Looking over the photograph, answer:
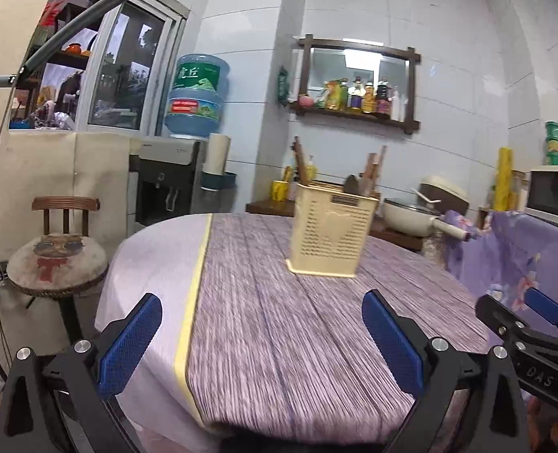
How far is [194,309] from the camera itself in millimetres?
272

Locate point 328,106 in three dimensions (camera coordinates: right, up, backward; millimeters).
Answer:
(281, 654, -1238)

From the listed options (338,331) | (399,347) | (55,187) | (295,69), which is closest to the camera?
(399,347)

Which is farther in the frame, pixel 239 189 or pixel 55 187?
pixel 239 189

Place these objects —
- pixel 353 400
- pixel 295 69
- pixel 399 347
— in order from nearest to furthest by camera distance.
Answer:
1. pixel 399 347
2. pixel 353 400
3. pixel 295 69

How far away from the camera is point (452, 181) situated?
1.175 metres

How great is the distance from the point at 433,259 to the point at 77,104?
1.538m

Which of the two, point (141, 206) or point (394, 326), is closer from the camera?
point (394, 326)

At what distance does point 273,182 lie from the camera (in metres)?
1.338

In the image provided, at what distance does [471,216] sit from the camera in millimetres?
1169

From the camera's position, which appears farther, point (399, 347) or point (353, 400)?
point (353, 400)

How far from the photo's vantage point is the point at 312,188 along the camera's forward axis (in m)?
0.393

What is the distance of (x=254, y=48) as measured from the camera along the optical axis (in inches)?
38.99

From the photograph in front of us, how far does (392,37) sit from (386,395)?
5.662 feet

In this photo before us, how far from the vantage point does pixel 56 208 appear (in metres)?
0.549

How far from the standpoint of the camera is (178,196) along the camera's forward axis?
945mm

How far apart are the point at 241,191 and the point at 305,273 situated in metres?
0.787

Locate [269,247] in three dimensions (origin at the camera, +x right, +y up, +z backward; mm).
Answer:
(-21, -46, -540)

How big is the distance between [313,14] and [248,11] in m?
0.530

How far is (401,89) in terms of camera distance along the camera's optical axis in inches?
45.66

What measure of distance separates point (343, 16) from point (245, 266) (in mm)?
1675

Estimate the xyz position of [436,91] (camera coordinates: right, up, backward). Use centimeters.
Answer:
(95.4, 79.0, -109.3)

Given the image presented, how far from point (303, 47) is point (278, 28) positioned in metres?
0.361
